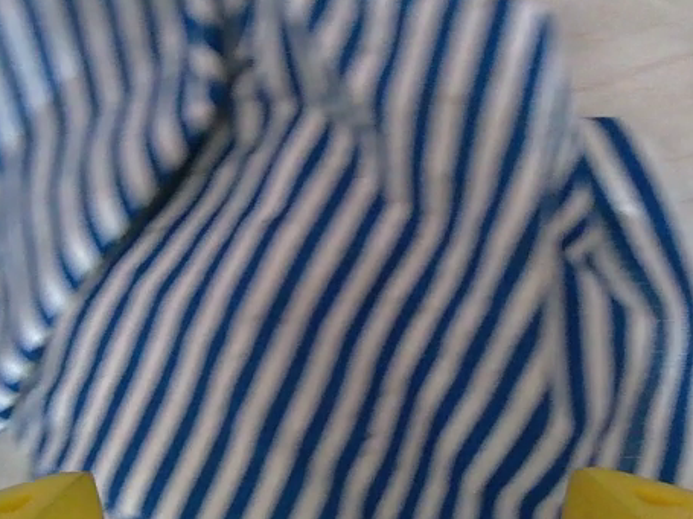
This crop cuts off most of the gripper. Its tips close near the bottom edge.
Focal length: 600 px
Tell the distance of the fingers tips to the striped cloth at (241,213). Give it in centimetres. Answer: 7.6cm.
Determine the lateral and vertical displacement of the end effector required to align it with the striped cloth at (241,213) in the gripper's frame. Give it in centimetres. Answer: Left by 2.1cm / up by 2.2cm.
